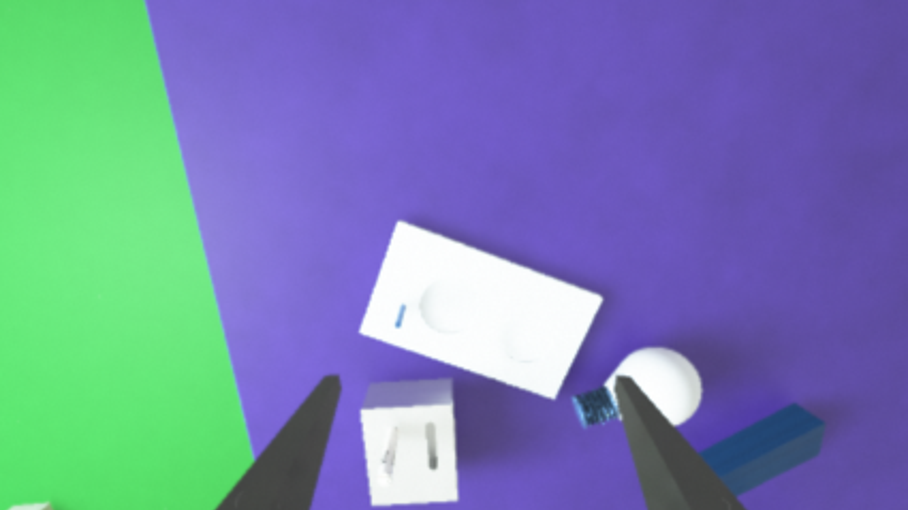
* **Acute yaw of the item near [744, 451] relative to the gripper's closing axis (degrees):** 31°
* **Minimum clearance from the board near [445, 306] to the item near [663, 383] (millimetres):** 13 mm
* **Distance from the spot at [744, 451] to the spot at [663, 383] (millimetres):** 120 mm
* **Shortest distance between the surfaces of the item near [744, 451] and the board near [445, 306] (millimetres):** 123 mm
